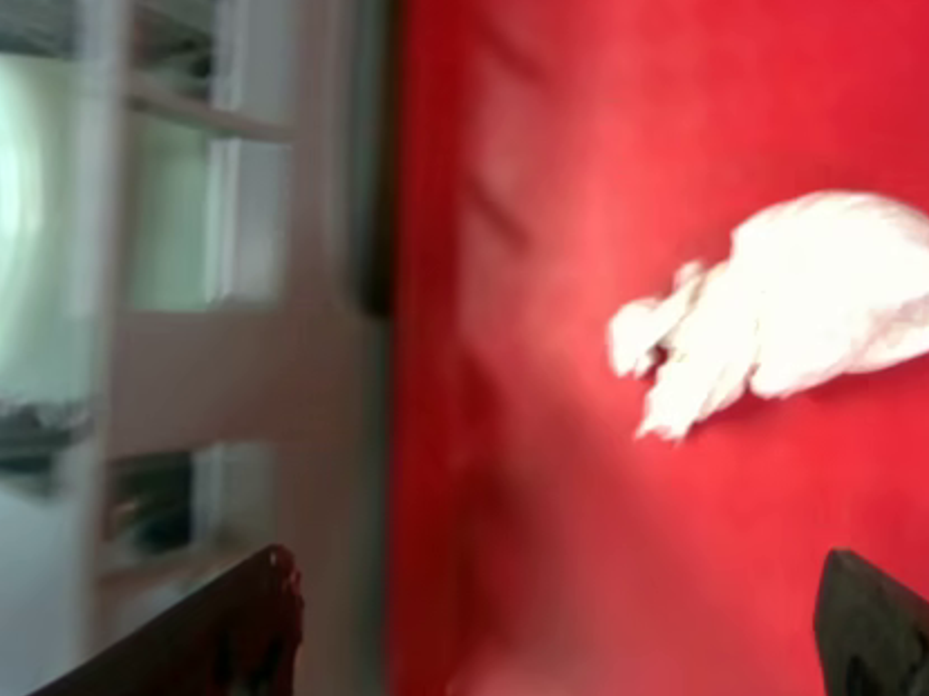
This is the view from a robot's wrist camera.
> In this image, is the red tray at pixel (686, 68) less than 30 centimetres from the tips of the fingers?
yes
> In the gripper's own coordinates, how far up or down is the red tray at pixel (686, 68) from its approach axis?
5.0 centimetres up
